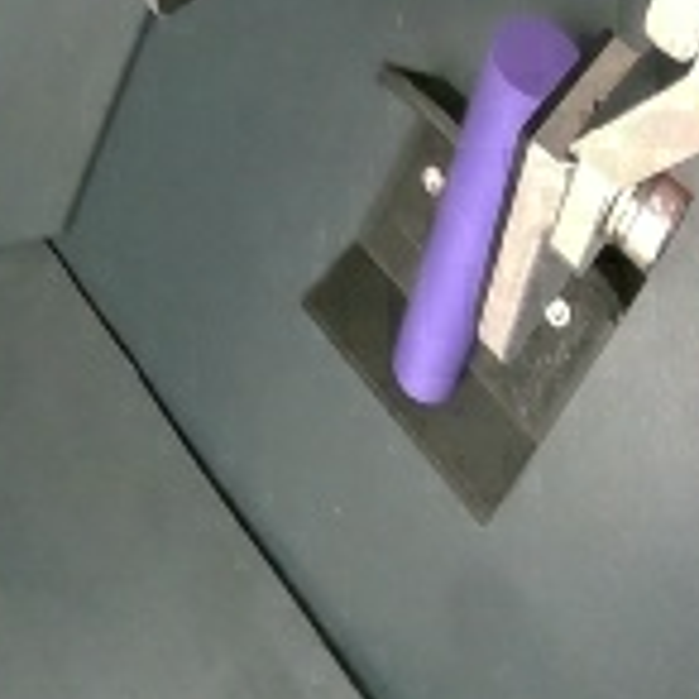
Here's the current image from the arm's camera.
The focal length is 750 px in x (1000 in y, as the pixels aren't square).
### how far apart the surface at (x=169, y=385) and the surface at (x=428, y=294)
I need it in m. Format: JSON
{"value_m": 0.216}

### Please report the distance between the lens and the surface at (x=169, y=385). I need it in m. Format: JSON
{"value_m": 0.472}

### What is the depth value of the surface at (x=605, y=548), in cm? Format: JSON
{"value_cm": 36.6}

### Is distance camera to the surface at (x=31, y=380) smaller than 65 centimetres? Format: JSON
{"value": true}

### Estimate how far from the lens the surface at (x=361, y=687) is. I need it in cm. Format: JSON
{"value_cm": 43.7}

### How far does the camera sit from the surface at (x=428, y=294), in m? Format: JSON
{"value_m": 0.317}

